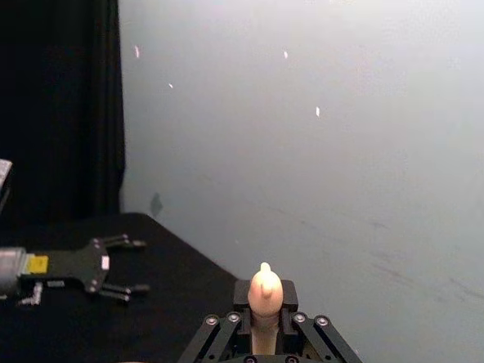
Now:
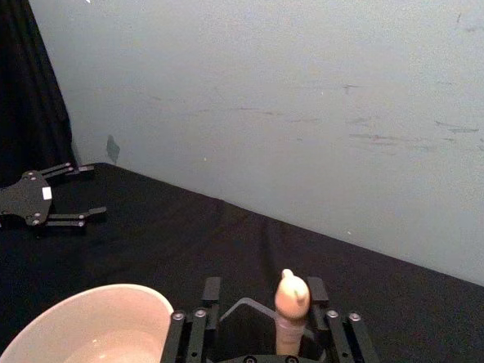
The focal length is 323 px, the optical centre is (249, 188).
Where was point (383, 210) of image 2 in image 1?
[392, 341]
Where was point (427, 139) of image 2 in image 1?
[442, 291]
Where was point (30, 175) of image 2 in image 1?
[95, 242]
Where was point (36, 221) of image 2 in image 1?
[92, 289]
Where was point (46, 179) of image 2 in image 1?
[106, 248]
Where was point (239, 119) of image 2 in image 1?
[275, 219]
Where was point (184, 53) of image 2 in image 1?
[240, 150]
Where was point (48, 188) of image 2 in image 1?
[107, 257]
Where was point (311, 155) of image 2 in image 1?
[334, 270]
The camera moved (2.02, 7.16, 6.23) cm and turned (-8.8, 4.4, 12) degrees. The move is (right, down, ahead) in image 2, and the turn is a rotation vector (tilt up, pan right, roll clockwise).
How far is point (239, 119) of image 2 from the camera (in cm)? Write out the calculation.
Match in image 1: (275, 219)
Lens distortion: small
Without the rotation = (275, 219) rotated by (8.8, -4.4, -12) degrees = (251, 166)
Shift in y = 166 - 119 = 47 px
Pixels from centre = 166 - 188 = -22 px
Depth = (focal length * move down - pixels from centre * move ahead) / shift = (323 * 7.16 - (-22) * 6.23) / 47 = (2312.68 - (-137.06)) / 47 = 2449.74 / 47 = 52.1 cm
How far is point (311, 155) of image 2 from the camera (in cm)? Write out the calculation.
Match in image 1: (334, 270)
Lens distortion: small
Without the rotation = (334, 270) rotated by (8.8, -4.4, -12) degrees = (316, 202)
Shift in y = 202 - 155 = 47 px
Pixels from centre = 202 - 188 = 14 px
Depth = (focal length * move down - pixels from centre * move ahead) / shift = (323 * 7.16 - 14 * 6.23) / 47 = (2312.68 - 87.22) / 47 = 2225.46 / 47 = 47.4 cm
